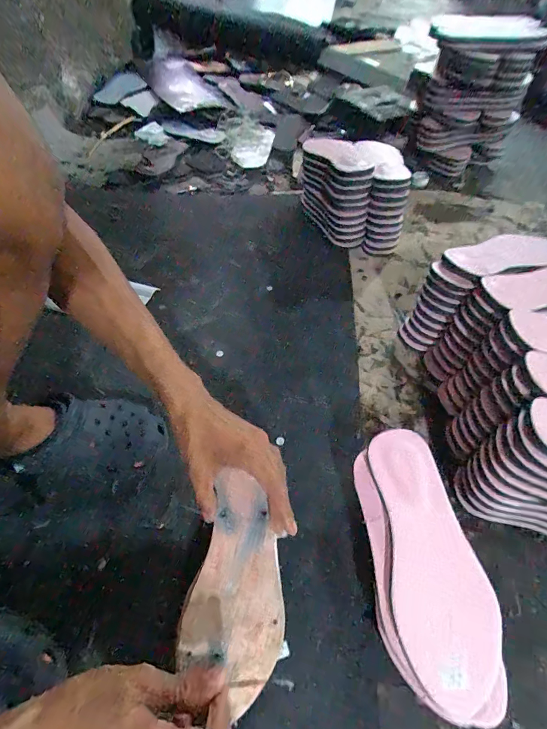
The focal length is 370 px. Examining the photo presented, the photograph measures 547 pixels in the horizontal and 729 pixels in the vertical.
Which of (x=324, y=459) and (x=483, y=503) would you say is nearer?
(x=483, y=503)

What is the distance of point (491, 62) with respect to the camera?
33.35 inches

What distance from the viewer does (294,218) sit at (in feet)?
3.11

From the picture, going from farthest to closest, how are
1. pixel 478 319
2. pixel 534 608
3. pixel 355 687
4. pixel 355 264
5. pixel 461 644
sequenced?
pixel 355 264
pixel 478 319
pixel 534 608
pixel 355 687
pixel 461 644

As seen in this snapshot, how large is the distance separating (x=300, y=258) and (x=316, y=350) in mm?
298

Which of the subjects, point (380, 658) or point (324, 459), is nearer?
point (380, 658)

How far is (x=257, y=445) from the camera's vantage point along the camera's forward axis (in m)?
0.38

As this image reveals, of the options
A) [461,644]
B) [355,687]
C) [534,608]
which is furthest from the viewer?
[534,608]

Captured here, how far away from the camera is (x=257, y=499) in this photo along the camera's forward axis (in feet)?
1.34

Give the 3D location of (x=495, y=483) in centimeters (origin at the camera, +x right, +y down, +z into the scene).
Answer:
(25.9, 13.9, 43.0)

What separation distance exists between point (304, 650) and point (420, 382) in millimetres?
404

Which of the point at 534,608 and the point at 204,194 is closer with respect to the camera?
the point at 534,608

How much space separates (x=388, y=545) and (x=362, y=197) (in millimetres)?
624

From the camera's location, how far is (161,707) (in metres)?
0.26

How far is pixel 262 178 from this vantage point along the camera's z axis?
1.11m

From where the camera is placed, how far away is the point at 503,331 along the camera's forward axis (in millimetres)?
491

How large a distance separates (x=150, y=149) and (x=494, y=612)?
1322 millimetres

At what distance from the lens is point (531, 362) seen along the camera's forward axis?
0.43m

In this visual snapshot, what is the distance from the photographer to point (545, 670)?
0.38m

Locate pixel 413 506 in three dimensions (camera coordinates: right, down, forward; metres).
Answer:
(0.151, 0.152, 0.395)

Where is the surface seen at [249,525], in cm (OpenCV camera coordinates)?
(-2.6, 17.4, 39.9)

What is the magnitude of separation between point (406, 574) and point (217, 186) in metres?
1.06

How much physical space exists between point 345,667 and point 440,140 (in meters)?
1.27
